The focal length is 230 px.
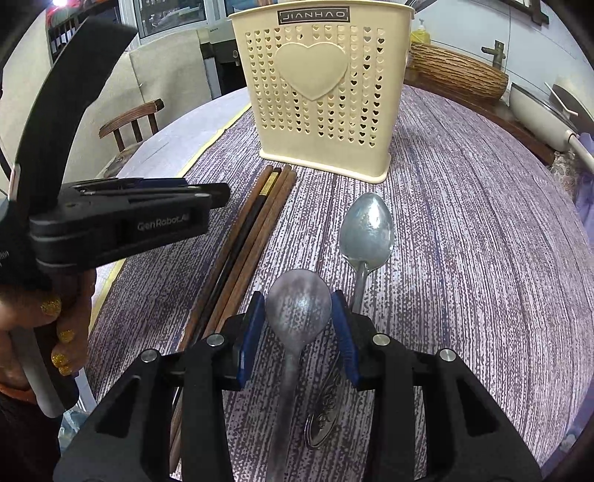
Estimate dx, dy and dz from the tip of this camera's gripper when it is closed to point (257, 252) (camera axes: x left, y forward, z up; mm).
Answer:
(28, 21, 28)

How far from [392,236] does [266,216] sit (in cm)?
9.0

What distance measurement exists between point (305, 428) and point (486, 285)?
14.9 centimetres

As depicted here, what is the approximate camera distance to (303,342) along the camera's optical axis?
0.354 ft

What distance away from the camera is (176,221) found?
83 millimetres

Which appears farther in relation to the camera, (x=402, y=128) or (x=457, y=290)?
(x=402, y=128)

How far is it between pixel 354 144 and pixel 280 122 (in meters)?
0.069

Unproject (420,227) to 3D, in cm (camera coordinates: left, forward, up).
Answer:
(-9.3, 15.7, 0.9)

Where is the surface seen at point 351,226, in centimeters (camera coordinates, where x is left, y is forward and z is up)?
(-3.4, 14.1, 0.8)

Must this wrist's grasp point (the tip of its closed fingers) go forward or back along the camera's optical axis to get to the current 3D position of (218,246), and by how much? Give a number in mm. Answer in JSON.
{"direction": "forward", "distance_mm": 29}

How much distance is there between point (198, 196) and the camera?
0.298 ft

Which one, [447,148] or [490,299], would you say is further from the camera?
[447,148]

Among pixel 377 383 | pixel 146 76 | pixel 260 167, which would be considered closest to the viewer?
pixel 377 383

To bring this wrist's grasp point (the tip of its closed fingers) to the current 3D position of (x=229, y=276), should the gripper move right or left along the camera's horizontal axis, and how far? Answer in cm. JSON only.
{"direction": "left", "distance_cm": 4.5}

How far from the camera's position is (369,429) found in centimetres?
8.0

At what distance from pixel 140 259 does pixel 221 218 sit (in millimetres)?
78

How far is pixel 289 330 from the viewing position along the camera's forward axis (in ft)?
0.355

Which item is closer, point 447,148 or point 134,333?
point 134,333

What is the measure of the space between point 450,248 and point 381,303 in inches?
2.88

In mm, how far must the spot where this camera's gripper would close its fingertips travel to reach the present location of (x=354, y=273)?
38

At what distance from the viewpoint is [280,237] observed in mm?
159

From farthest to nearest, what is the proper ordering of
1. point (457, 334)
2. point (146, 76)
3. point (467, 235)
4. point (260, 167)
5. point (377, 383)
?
1. point (146, 76)
2. point (260, 167)
3. point (467, 235)
4. point (457, 334)
5. point (377, 383)

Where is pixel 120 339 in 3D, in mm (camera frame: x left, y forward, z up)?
(124, 112, -71)

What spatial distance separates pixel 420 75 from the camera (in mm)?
555

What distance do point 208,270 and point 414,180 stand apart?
19.4cm

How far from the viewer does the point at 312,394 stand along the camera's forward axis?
0.313 feet

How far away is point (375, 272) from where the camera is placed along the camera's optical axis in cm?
13.7
